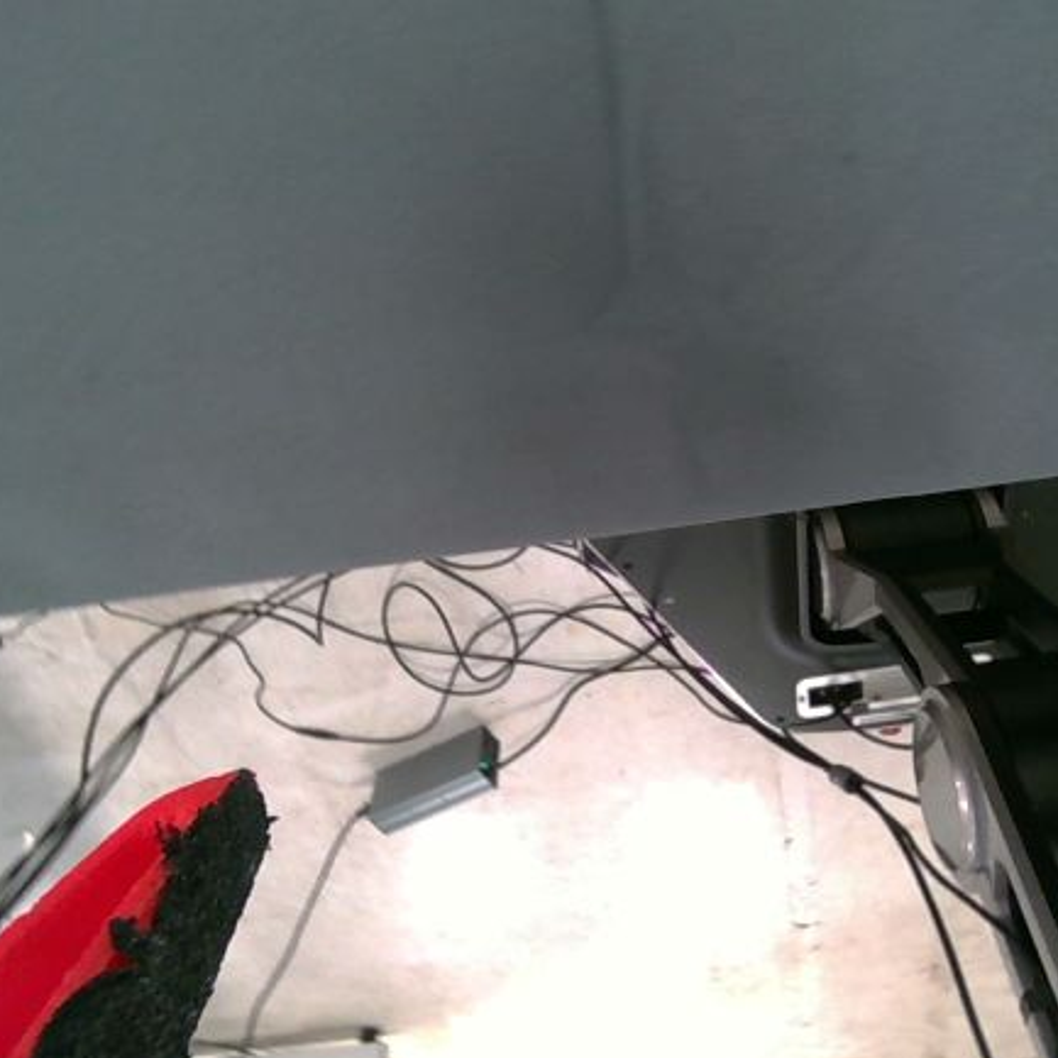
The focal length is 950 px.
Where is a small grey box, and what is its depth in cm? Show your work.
Position in the image: (433, 783)
Edge pixels: (367, 810), (500, 749)
Apparent size = √((500 - 367)² + (810 - 749)²) = 146 px
Real size ≈ 21.7 cm
Distance from the camera = focal length · real size / apparent size = 950 · 21.7 / 146 = 141.2 cm
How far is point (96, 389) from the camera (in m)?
0.215
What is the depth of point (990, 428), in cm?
23.3
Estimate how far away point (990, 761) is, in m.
0.495
